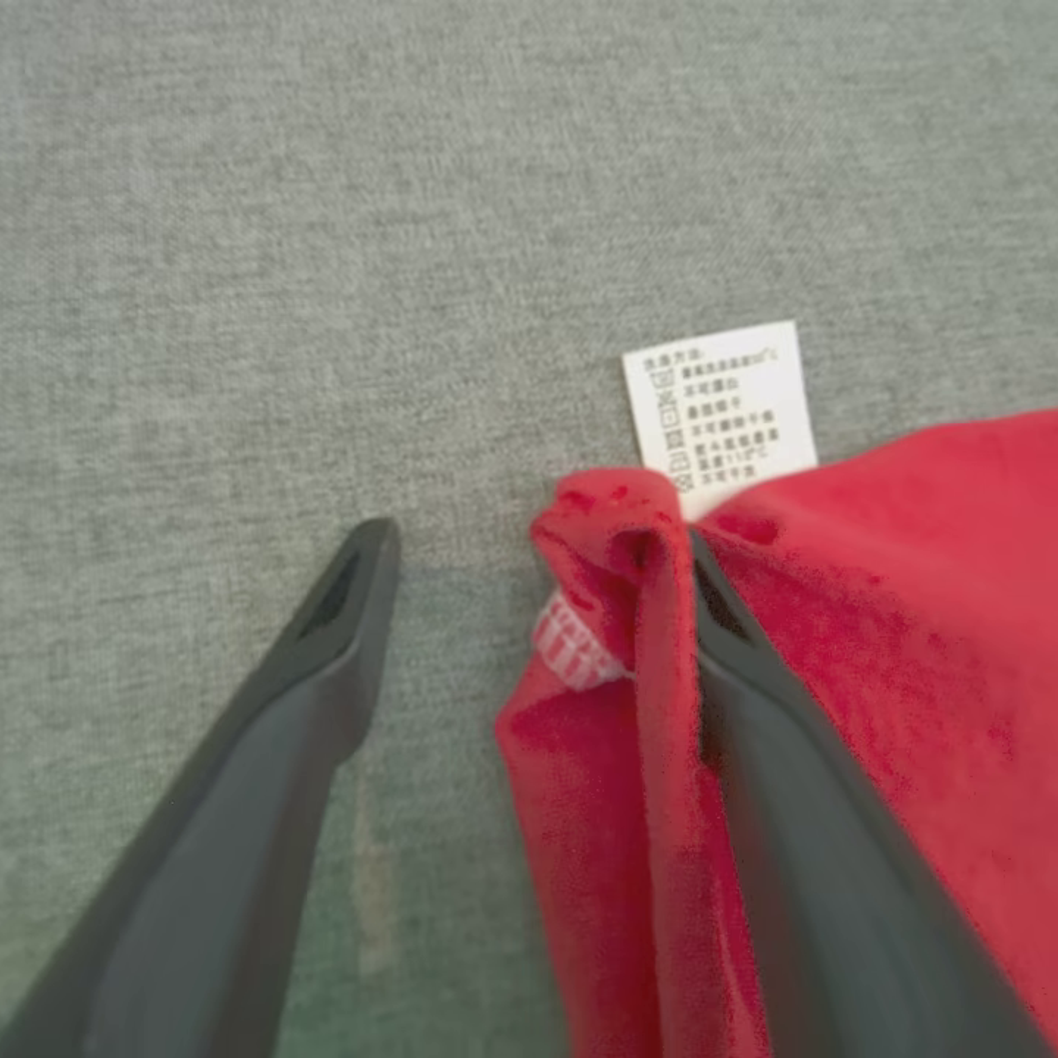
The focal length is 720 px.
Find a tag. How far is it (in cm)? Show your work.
Position in the image: (722, 404)
Endpoints: (706, 336), (737, 488)
Size in the image = √((737 - 706)² + (488 - 336)²) = 155 px
Actual size ≈ 2.4 cm
Distance from the camera = focal length × actual size / size in the image = 720 × 2.4 / 155 = 11.1 cm
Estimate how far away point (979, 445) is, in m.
0.11
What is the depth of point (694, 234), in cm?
11.4
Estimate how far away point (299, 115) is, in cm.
11.2
